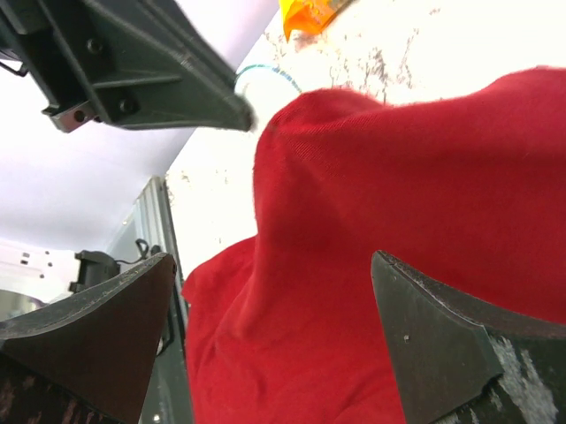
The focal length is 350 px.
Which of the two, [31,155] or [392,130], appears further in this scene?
[31,155]

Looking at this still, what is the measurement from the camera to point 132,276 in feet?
0.369

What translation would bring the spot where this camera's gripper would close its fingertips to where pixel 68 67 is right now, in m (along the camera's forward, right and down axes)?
(0.021, -0.102, -0.092)

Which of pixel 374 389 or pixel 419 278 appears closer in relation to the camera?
pixel 419 278

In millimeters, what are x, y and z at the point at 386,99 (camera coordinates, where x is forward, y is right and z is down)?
(363, 107, -120)

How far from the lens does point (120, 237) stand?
2.653 feet

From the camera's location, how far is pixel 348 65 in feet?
1.381

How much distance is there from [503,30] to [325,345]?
319 millimetres

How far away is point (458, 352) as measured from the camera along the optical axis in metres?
0.075

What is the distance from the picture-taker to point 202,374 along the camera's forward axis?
1.439ft

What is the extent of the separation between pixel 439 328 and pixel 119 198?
80.9 centimetres

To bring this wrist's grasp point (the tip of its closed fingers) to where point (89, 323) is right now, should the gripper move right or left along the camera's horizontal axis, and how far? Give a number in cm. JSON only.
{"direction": "left", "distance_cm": 4.2}

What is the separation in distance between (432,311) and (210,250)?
1.509ft

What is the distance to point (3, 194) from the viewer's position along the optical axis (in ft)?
2.227

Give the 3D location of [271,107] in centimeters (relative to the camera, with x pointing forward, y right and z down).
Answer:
(14.5, -0.6, -4.5)

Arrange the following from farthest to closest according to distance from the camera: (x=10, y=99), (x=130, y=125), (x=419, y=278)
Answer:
(x=10, y=99)
(x=130, y=125)
(x=419, y=278)

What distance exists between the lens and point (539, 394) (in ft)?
0.182

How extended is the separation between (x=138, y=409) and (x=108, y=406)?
0.071 feet

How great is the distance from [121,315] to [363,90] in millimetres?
364

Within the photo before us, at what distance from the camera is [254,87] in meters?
0.145

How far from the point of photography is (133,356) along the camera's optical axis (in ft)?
0.355

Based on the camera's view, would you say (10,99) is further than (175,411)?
Yes

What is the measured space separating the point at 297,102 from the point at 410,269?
0.074 meters

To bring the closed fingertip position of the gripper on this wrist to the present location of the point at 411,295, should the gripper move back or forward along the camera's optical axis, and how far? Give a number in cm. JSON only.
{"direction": "back", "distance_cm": 4.6}

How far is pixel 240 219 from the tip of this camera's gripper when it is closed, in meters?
0.344

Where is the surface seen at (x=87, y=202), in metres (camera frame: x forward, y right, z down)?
(0.759, -0.435, -0.025)

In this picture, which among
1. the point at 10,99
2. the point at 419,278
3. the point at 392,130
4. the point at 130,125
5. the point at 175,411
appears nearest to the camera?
the point at 419,278
